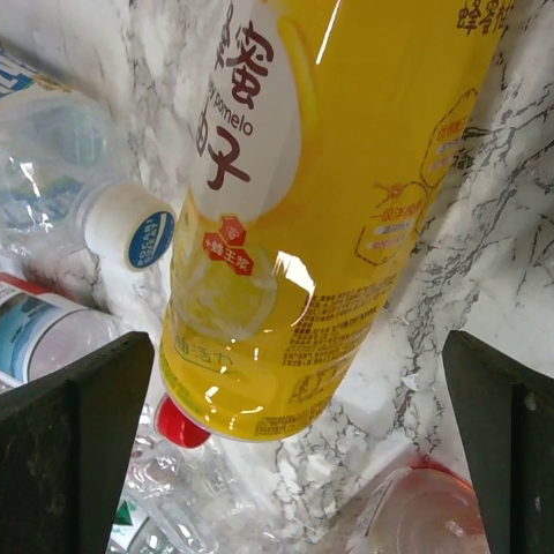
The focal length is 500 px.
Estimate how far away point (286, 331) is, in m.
0.13
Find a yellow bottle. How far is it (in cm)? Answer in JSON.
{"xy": [345, 80], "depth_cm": 9.2}
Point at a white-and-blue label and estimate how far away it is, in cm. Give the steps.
Position in the image: (156, 231)
Endpoints: (135, 267), (167, 213)
Size in pixels = sqrt((167 - 135)^2 + (267 - 213)^2) = 63 px
Real size: about 2.4 cm
Distance = focal length * real size / size in pixels = 500 * 2.4 / 63 = 19.0 cm
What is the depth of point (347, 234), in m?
0.11
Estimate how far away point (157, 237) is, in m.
0.19
